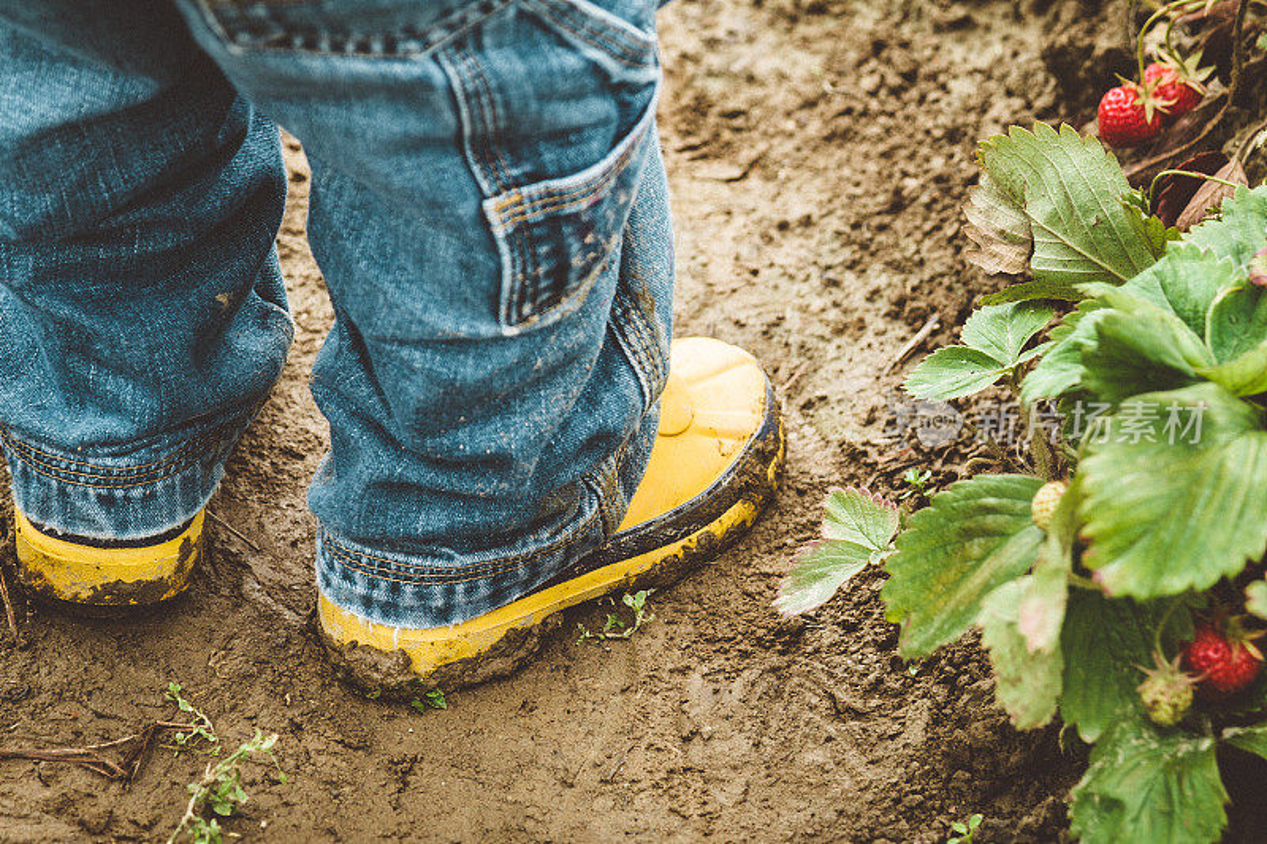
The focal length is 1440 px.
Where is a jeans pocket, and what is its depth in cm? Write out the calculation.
Position in the image: (566, 231)
Opposite edges: (501, 322), (654, 98)
Span in pixels = √((654 - 501)² + (322 - 98)²) = 271 px
Actual span ≈ 7.5 cm
Depth = focal length · actual span / span in pixels = 1440 · 7.5 / 271 = 39.9 cm
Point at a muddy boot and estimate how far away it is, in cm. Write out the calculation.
Position in the image: (640, 553)
Opposite edges: (371, 692), (779, 410)
Span in pixels = √((779 - 371)² + (692 - 410)²) = 496 px
Actual span ≈ 18.2 cm
Depth = focal length · actual span / span in pixels = 1440 · 18.2 / 496 = 52.8 cm
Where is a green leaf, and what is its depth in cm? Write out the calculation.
Position in the image: (1058, 209)
Opposite edges: (977, 159), (1152, 262)
Span in pixels = √((1152 - 977)² + (262 - 159)²) = 203 px
Actual span ≈ 6.7 cm
Depth = focal length · actual span / span in pixels = 1440 · 6.7 / 203 = 47.5 cm
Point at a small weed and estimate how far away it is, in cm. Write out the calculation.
Position in the image: (220, 792)
Opposite edges: (175, 843), (273, 733)
Span in pixels = √((273 - 175)² + (843 - 733)²) = 147 px
Actual span ≈ 4.7 cm
Depth = focal length · actual span / span in pixels = 1440 · 4.7 / 147 = 46.0 cm
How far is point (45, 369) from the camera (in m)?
0.481
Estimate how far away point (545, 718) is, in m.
0.496
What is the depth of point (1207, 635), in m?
0.391
